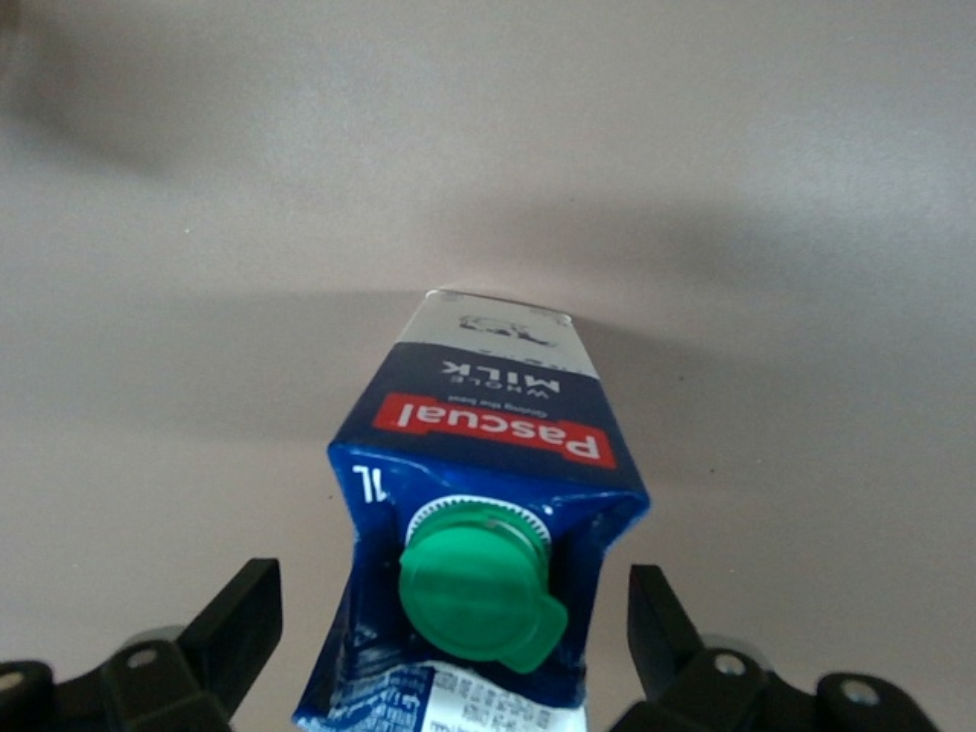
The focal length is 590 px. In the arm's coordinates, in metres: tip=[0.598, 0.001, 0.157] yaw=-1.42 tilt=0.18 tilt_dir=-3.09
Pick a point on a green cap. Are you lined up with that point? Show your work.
Green cap: pixel (476, 598)
Spot straight below the gripper: (455, 596)
Offset right in the image ≈ 0.008 m
Offset up in the image ≈ 0.028 m
Image right, in the arm's axes = (cos(yaw), sin(yaw)) = (cos(-1.42), sin(-1.42)) = (0.150, -0.989)
Image up, in the arm's axes = (-sin(yaw), cos(yaw)) = (0.989, 0.150)
Move = offset right × image right + offset up × image up = 0.008 × (0.150, -0.989) + 0.028 × (0.989, 0.150) = (0.029, -0.004) m
New position = tip + move = (0.598, 0.001) + (0.029, -0.004) = (0.627, -0.003) m
Length of the move = √(0.029² + (-0.004)²) = 0.029 m
Lined up (within 0.02 m)? 0.029 ≥ 0.02, so no
